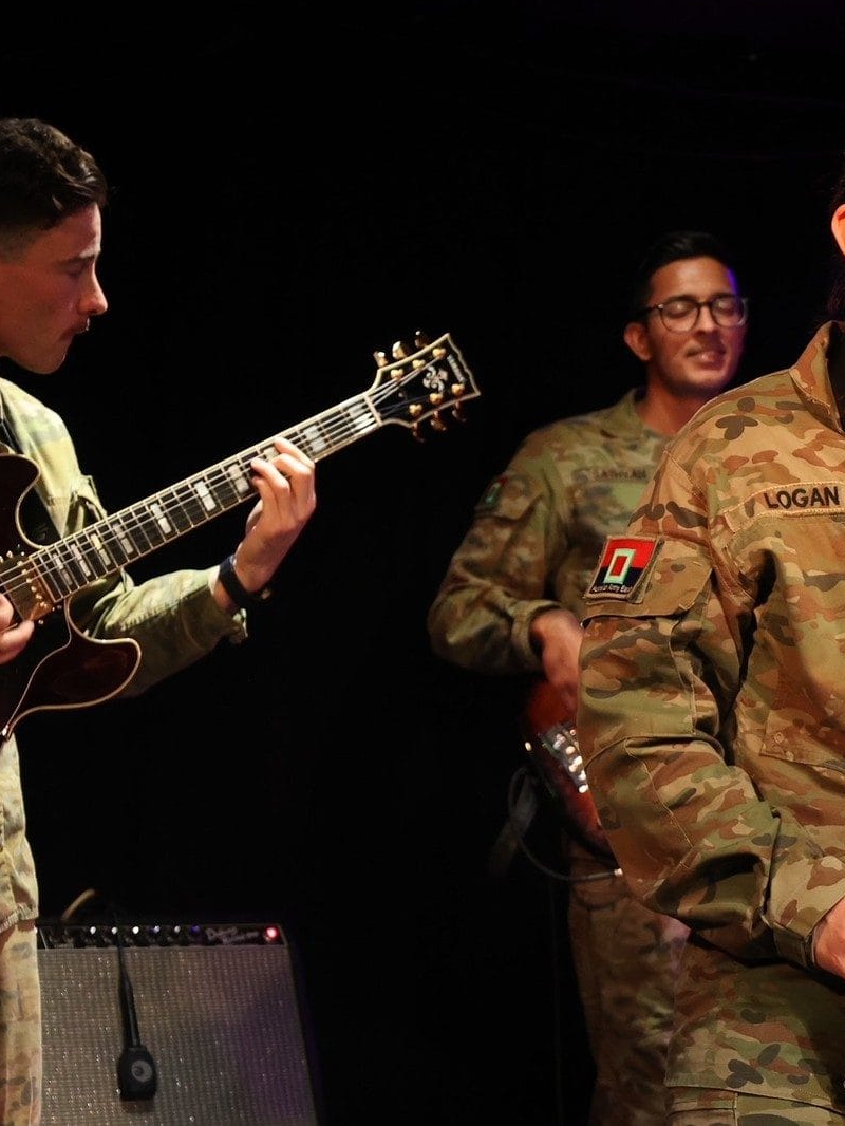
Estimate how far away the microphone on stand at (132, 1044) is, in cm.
468.8
